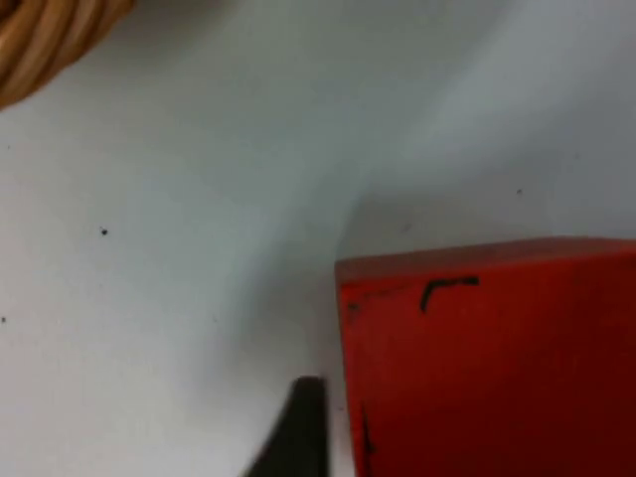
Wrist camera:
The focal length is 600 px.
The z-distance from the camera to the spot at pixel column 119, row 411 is 13.6 centimeters.
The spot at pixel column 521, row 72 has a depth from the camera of 13.3 centimeters.
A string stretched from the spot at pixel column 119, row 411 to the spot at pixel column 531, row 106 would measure 11.3 centimeters.
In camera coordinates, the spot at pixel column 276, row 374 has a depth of 13.6 centimeters.
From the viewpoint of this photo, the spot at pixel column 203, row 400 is 13.6 centimeters away.
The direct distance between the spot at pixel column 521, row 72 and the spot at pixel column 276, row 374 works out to 8.6 centimeters.
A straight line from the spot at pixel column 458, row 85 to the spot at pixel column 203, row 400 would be 9.0 centimeters long.
